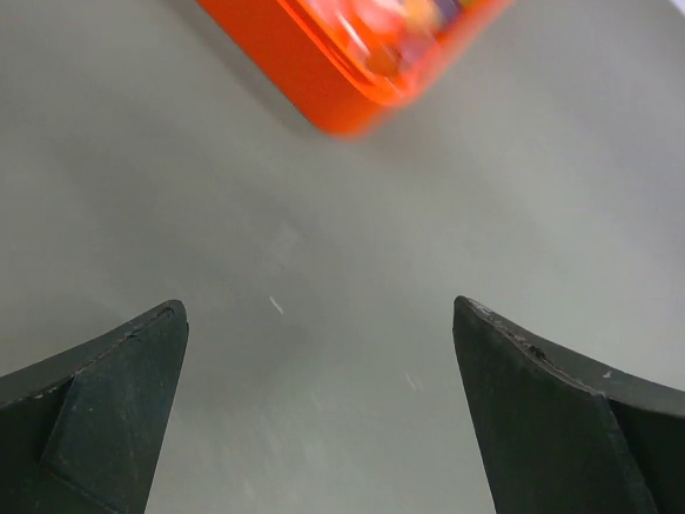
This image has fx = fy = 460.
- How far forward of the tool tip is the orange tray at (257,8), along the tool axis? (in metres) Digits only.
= 0.127
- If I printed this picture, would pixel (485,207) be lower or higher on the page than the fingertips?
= higher
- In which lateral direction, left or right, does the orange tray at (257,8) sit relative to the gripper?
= left
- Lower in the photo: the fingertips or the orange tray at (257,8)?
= the fingertips
